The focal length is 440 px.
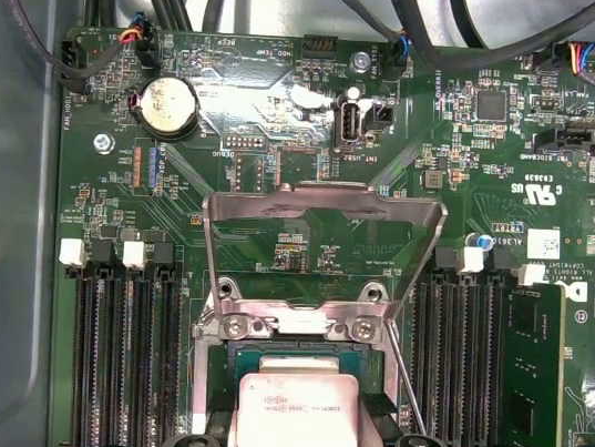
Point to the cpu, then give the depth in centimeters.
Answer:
(298, 432), 14.9 centimeters

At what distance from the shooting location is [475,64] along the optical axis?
17.3cm

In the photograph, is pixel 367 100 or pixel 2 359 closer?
pixel 2 359

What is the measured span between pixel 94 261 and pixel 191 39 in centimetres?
9.0

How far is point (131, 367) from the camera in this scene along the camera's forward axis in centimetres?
15.7

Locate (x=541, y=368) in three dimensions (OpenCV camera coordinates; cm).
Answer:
(8.1, 4.8, 14.6)

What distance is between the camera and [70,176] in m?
0.160

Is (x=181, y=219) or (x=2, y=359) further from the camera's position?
(x=181, y=219)

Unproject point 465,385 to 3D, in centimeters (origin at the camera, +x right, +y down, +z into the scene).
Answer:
(6.4, 6.2, 16.7)

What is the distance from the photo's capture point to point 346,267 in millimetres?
168

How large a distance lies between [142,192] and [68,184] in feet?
0.091

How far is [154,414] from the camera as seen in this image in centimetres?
15.7

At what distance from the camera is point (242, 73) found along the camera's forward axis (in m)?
0.169

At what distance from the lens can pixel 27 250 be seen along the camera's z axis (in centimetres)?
14.4

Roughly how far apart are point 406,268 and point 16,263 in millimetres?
138

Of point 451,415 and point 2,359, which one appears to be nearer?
point 2,359

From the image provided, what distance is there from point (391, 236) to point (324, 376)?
0.058 metres

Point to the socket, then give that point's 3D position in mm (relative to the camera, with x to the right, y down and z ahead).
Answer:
[253,327], at (-16, 38, 158)

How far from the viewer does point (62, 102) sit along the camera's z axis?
16.1 cm
